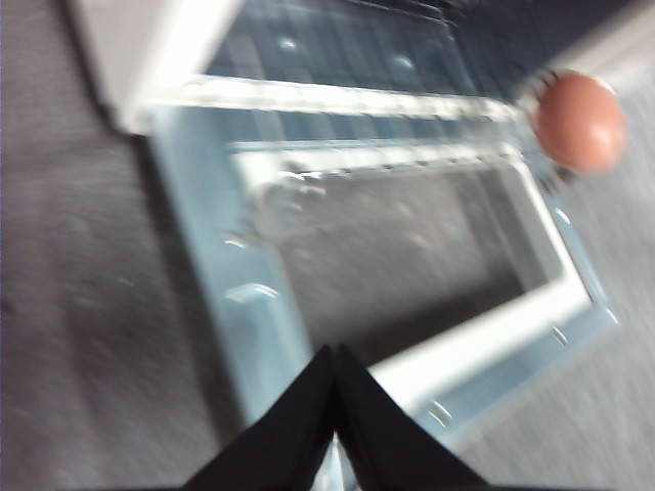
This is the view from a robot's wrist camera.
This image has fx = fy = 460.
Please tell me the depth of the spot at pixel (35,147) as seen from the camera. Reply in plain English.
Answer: The picture puts the spot at pixel (35,147) at a depth of 18.9 centimetres.
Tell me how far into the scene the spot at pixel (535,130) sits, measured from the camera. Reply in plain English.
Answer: The distance between the lens and the spot at pixel (535,130) is 32.7 centimetres.
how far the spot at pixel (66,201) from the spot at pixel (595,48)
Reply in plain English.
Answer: A straight line from the spot at pixel (66,201) to the spot at pixel (595,48) would be 30.7 centimetres long.
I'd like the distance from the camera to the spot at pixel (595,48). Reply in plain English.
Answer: The range from the camera to the spot at pixel (595,48) is 29.0 centimetres.
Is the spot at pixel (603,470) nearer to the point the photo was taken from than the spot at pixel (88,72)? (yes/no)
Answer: no
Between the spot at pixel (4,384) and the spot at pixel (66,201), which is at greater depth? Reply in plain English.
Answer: Comparing how far the spot at pixel (4,384) and the spot at pixel (66,201) are from the camera, the farther is the spot at pixel (66,201).
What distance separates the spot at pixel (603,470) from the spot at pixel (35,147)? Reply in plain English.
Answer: distance from the spot at pixel (603,470) to the spot at pixel (35,147) is roughly 40.0 centimetres
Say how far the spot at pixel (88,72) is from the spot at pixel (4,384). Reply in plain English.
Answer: The distance separating the spot at pixel (88,72) and the spot at pixel (4,384) is roughly 14.0 centimetres.
